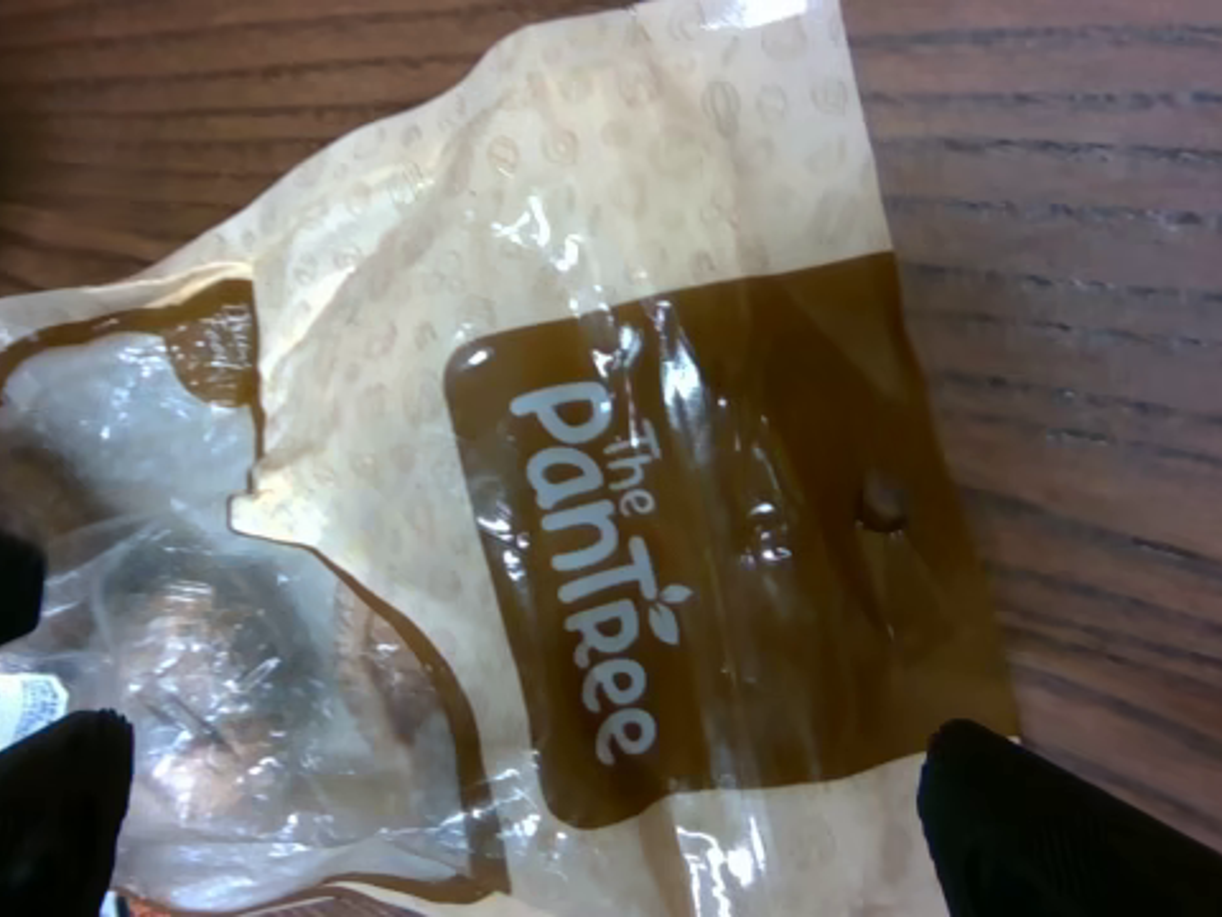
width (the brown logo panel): 0.070 meters.
